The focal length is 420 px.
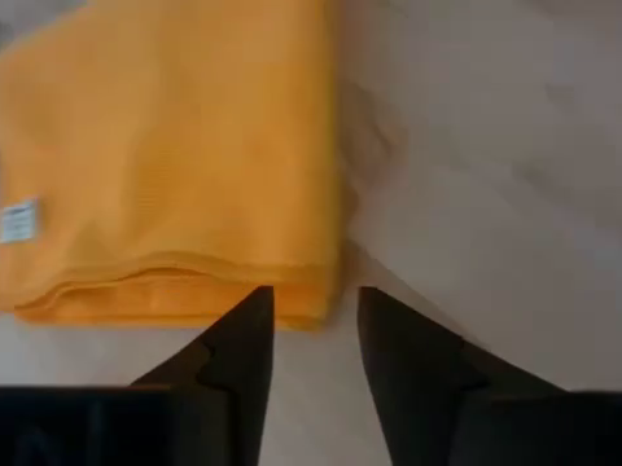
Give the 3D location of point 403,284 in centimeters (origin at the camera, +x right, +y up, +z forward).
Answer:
(3.0, -1.7, 13.7)

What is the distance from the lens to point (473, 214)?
13.2 cm

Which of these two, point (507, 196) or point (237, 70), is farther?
point (237, 70)

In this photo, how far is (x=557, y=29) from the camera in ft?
0.42

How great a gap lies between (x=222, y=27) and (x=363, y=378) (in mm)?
138

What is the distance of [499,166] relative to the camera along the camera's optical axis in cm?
13.1

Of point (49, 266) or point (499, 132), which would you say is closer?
point (499, 132)

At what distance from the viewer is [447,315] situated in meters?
0.13

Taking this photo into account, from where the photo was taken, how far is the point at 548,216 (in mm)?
123

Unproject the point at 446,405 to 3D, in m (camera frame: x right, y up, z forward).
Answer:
(0.021, -0.027, 0.066)

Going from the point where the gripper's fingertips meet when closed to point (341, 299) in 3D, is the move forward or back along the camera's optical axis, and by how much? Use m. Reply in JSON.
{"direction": "forward", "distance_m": 0.036}

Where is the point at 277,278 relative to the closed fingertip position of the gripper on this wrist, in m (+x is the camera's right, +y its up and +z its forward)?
(-0.014, 0.006, 0.022)

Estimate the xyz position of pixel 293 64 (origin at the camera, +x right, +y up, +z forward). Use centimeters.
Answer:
(-0.6, 5.8, 14.4)

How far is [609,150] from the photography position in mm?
120

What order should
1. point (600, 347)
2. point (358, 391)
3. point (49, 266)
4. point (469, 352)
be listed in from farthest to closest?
point (49, 266) > point (358, 391) > point (600, 347) > point (469, 352)

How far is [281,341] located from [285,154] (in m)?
0.07

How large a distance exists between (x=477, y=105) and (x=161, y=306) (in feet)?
0.43

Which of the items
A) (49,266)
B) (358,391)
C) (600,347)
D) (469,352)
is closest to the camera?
(469,352)

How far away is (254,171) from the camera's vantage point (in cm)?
14.2

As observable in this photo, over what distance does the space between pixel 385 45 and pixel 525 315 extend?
10.1 centimetres

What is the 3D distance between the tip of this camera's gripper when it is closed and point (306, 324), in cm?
3.4

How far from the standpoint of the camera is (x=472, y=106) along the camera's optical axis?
136 mm

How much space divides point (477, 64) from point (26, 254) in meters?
0.20

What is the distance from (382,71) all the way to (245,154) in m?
0.06

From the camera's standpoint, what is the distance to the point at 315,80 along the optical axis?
14.3 centimetres

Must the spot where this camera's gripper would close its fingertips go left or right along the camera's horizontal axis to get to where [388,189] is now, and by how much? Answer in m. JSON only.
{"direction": "right", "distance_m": 0.022}

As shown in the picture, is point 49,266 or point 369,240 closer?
point 369,240
